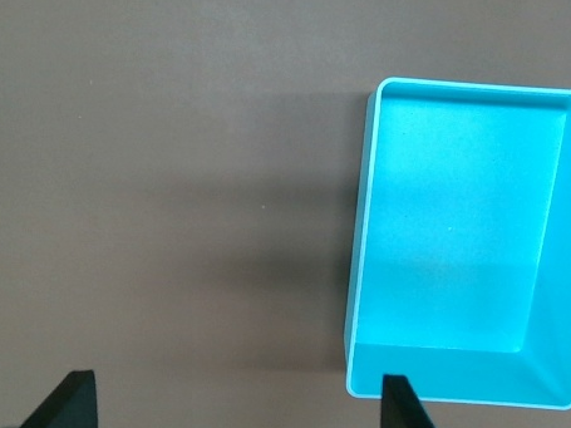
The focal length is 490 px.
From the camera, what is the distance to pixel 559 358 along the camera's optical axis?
0.526 meters

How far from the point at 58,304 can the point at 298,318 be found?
0.959 ft

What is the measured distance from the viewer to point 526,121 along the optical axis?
53.7cm

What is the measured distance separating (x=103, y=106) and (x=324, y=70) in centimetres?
24.8

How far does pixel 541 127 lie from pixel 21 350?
671mm

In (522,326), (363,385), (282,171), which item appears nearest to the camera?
(363,385)

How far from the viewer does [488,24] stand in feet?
1.699

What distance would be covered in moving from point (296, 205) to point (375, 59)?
182 millimetres

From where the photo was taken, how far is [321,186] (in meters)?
0.555

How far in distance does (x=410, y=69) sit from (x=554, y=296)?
297 mm

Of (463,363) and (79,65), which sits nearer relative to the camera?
(79,65)

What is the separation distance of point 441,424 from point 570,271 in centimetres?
25.4

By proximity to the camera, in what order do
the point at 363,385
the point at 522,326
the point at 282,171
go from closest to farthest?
the point at 363,385 → the point at 282,171 → the point at 522,326

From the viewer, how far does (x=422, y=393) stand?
1.656 ft

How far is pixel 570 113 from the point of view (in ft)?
1.732

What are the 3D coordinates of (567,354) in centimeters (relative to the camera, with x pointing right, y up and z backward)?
(29.6, -14.8, -51.2)

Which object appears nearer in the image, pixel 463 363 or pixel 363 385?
pixel 363 385

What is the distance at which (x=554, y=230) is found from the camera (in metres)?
0.548

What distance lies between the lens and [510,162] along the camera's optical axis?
1.795 ft

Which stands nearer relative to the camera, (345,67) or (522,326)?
(345,67)

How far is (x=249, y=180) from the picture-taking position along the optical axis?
0.553 m

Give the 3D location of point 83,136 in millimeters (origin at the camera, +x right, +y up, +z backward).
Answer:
(-228, 88, -541)

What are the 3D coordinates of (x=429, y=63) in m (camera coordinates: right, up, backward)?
(0.156, 0.163, -0.526)
